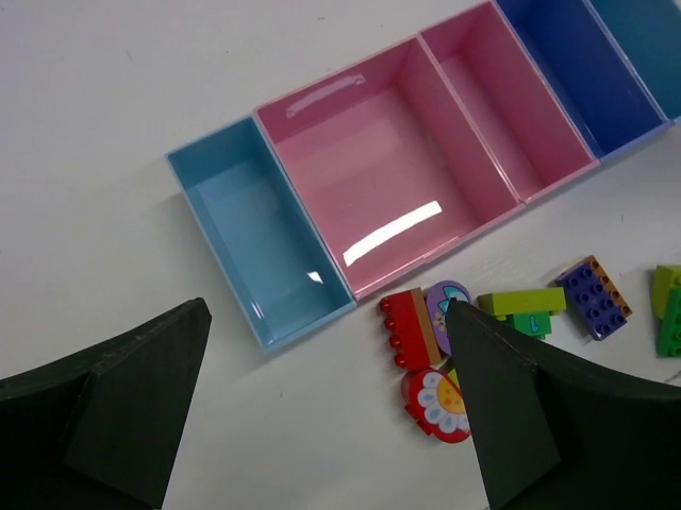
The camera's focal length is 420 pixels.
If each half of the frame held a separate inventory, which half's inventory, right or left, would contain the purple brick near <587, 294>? right
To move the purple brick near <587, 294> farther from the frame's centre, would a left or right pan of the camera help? left
